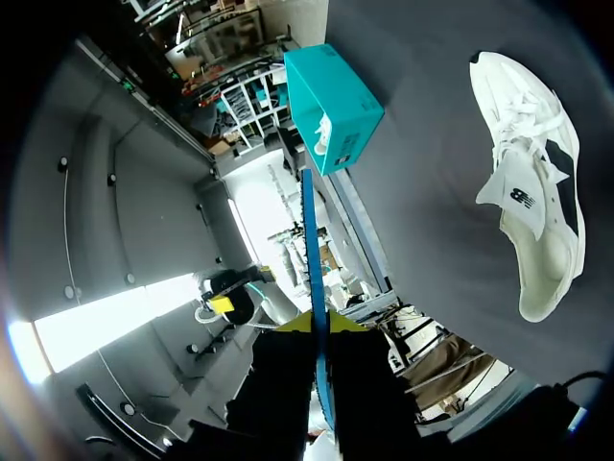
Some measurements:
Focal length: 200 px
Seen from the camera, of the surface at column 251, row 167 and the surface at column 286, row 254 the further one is the surface at column 251, row 167.
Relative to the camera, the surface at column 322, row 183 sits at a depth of 1.63 m.
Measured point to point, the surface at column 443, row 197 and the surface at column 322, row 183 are 1.34 m apart.
